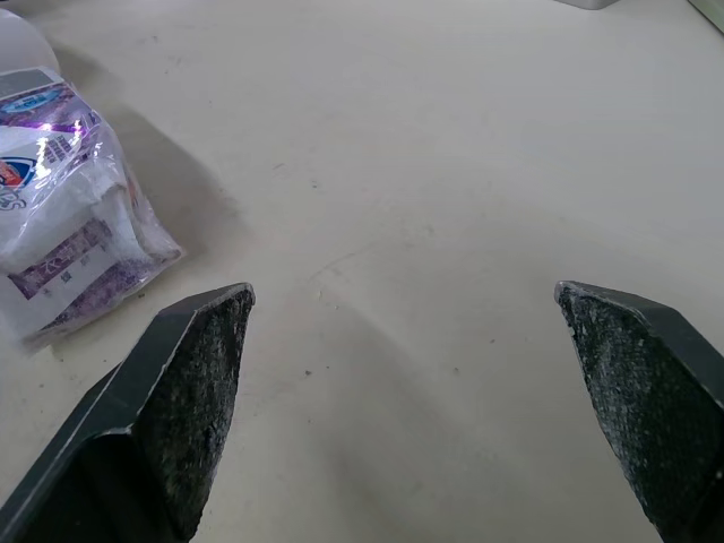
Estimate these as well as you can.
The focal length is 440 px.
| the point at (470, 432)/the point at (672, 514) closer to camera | the point at (672, 514) |
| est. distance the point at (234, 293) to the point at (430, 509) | 2.5 in |
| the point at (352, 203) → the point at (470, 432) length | 4.0 in |
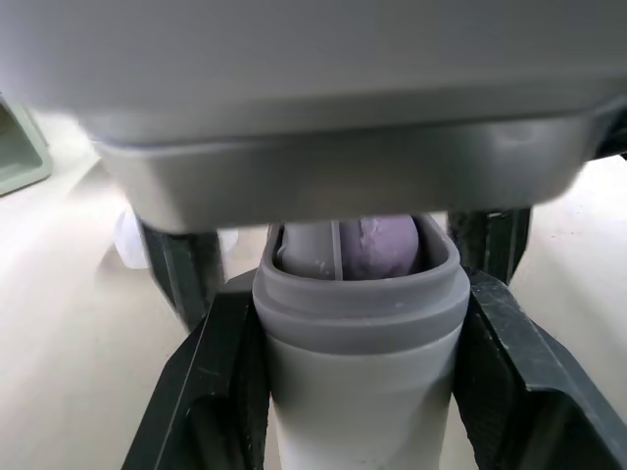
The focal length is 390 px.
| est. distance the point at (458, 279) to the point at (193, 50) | 2.1 in |
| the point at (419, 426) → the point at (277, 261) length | 1.6 in |
